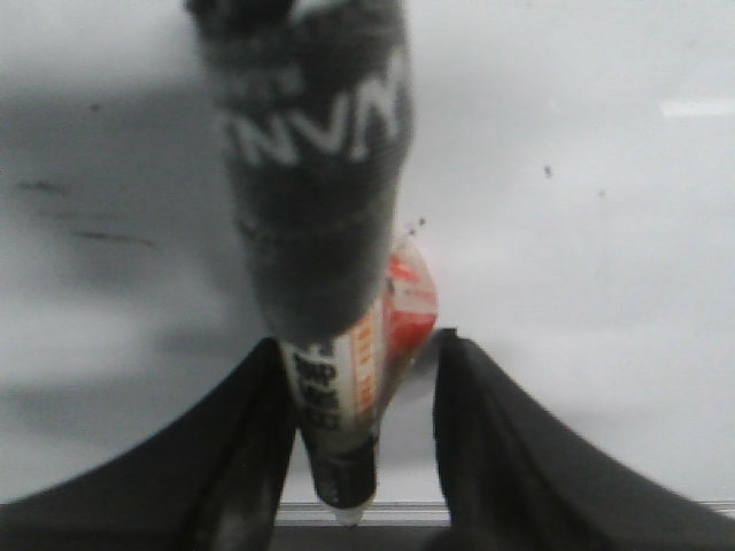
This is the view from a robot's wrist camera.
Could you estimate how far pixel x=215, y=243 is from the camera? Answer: 12 cm, roughly.
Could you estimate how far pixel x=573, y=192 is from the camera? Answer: 10 cm, roughly.
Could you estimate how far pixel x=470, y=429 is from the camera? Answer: 10 cm, roughly.
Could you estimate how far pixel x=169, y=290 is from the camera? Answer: 13 cm, roughly.
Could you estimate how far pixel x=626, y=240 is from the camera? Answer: 11 cm, roughly.
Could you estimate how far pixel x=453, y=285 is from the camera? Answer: 12 cm, roughly.
